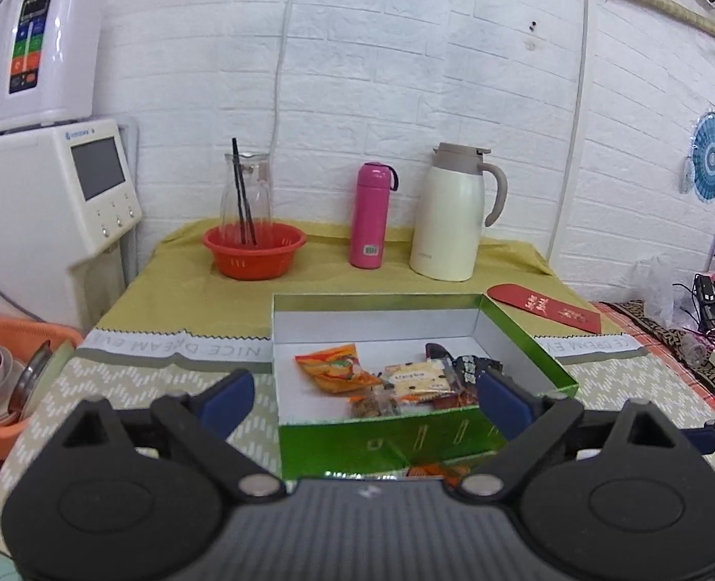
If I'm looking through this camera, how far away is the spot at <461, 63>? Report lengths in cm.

The spot at <461, 63> sits about 65.7 centimeters away.

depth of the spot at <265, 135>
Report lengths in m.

Around 0.678 meters.

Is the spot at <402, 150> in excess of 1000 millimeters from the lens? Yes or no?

No

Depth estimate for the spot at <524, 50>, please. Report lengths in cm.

64.9 centimeters, roughly.

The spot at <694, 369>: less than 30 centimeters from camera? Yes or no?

No

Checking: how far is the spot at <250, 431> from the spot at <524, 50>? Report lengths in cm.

Close to 86.4 centimeters.

